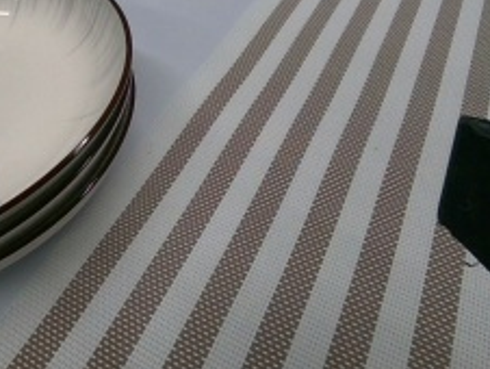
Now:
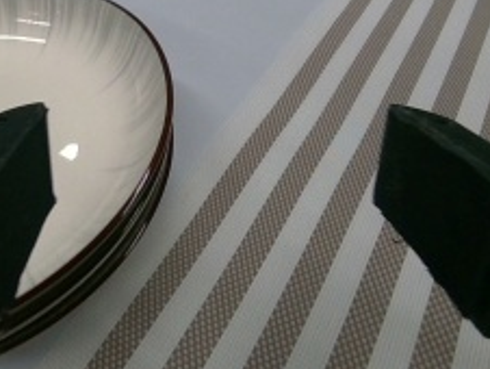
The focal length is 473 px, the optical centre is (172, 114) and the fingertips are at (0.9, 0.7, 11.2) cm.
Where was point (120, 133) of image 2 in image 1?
[82, 88]
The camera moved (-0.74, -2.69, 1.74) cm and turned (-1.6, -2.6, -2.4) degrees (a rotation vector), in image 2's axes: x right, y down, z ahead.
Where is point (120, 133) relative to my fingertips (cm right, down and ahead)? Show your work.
Same point in image 1: (82, 88)
Lens distortion: small
Corrected for the turn = (82, 88) rotated by (1.6, 2.6, 2.4) degrees = (105, 72)
Disparity in y = 72 - 133 = -61 px
Pixels from centre = 72 - 114 = -42 px
Depth = (focal length * move down - pixels from centre * move ahead) / disparity = (473 * (-2.69) - (-42) * 1.74) / (-61) = (-1272.37 - (-73.08)) / (-61) = -1199.29 / (-61) = 19.7 cm
Right of the camera = (x - centre x) * depth / focal length = (120 - 172) * 19.7 / 473 = -2.2 cm
Down from the camera = (y - centre y) * depth / focal length = (133 - 114) * 19.7 / 473 = 0.8 cm
From the fingertips = (right, down, depth) - fingertips = (-2.2, 0.8, 19.7) - (0.9, 0.7, 11.2) = (-3.1, 0.1, 8.5) cm
Between the fingers? no
